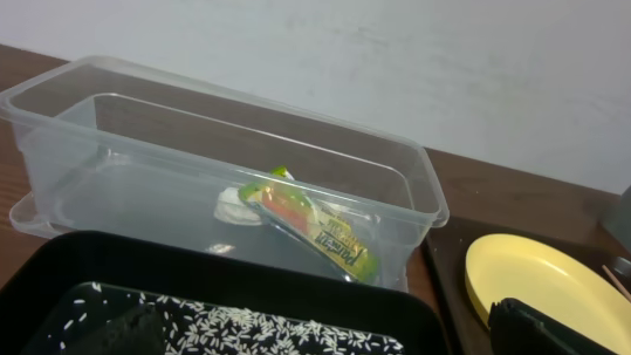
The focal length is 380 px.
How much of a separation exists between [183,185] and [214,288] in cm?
7.7

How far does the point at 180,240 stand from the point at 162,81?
15.6 cm

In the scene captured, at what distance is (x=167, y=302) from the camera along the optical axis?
268 mm

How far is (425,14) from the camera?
532 millimetres

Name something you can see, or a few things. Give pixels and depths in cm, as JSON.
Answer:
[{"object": "rice", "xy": [286, 339], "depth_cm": 26.6}]

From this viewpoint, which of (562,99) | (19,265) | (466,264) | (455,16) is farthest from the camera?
(562,99)

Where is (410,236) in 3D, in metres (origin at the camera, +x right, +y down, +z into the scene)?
(0.068, 0.042, 0.271)

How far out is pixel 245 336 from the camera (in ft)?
0.85

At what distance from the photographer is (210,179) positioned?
0.25 meters

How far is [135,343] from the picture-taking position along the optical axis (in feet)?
0.28

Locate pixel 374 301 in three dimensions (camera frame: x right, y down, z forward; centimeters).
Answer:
(4.3, 9.1, 27.7)

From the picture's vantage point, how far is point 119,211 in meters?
0.28

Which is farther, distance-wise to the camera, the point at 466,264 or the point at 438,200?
the point at 466,264

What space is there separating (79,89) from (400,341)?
0.33 m

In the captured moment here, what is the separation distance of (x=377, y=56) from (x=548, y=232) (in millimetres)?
341

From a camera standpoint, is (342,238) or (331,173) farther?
(331,173)

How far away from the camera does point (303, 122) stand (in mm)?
366

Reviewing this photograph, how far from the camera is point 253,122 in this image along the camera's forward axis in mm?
369
